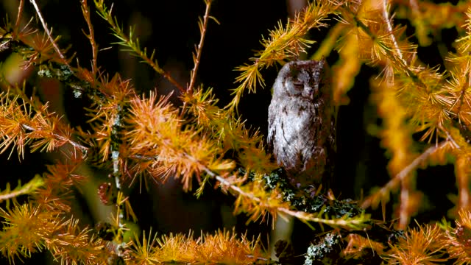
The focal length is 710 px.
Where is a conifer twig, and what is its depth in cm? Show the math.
Position in the image: (292, 213)
Edges: (205, 171), (363, 224)
Apparent span = √((363 − 205)² + (224 − 171)²) = 167 px
True span ≈ 23.0 cm
Depth = focal length × true span / apparent span = 710 × 23.0 / 167 = 97.8 cm
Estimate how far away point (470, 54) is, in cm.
122.2
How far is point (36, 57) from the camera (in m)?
1.119
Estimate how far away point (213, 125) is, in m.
1.219
